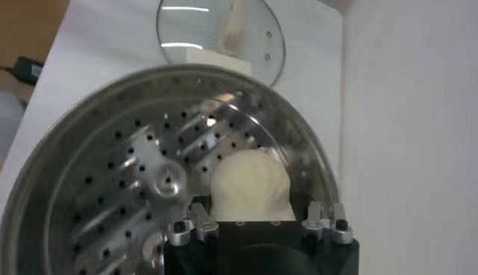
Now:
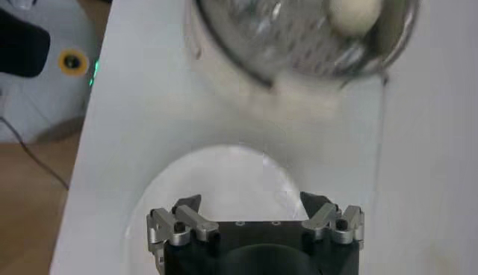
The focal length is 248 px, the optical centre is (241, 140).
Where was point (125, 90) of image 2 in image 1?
out of view
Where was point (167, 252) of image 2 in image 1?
on the gripper
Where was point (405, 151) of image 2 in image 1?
out of view
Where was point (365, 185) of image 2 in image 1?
out of view
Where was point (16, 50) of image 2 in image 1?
out of view
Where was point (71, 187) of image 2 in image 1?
out of view
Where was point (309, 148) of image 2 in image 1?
out of view
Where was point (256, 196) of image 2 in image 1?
out of view
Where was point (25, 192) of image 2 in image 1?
out of view
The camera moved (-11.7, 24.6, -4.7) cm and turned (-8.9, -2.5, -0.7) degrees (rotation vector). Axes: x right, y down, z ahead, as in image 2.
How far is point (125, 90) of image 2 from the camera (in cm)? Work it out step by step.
In image 1: out of view, so can't triangulate
Depth by eye ~ 39.2 cm
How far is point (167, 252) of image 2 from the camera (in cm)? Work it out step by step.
In image 1: it moves with the camera, so can't triangulate
Depth by eye ~ 14.1 cm
